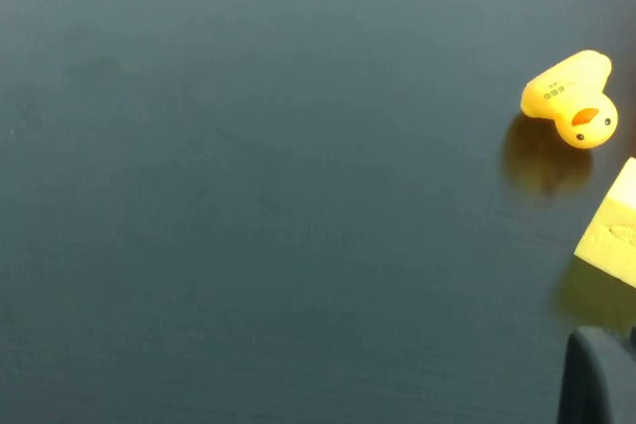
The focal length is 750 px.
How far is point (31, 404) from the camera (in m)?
0.233
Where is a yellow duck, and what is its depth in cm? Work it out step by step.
Position in the image: (571, 100)
Endpoints: (545, 71), (617, 121)
Apparent span = √((617 - 545)² + (121 - 71)²) = 88 px
Physical span ≈ 4.4 cm
Depth = focal length · physical span / apparent span = 750 · 4.4 / 88 = 37.5 cm
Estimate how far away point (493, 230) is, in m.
0.335
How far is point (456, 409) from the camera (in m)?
0.260
